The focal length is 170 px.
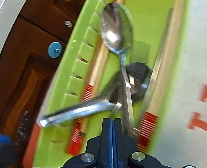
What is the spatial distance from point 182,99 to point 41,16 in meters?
0.295

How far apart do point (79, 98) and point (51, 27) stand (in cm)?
20.9

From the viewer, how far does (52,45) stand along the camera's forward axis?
0.349 meters

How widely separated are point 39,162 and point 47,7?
0.286 metres

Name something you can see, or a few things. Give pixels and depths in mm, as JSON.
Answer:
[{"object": "steel spoon", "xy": [117, 31], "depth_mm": 179}]

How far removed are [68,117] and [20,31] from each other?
211 mm

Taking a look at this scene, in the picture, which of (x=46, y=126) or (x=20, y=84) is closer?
(x=46, y=126)

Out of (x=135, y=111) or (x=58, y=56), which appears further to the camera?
(x=58, y=56)

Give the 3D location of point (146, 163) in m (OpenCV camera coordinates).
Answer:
(0.021, 0.040, 0.075)

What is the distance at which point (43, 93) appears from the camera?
381 mm

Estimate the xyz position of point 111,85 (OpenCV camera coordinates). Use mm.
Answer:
(8, 2, 179)

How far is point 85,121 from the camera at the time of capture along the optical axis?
0.192 meters

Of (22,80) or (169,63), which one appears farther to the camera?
(22,80)

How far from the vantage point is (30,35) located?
0.984 feet

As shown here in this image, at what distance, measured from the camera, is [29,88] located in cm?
34.6

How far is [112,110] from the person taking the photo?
0.582 ft

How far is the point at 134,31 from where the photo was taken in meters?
0.191

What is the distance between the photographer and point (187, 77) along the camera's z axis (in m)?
0.151
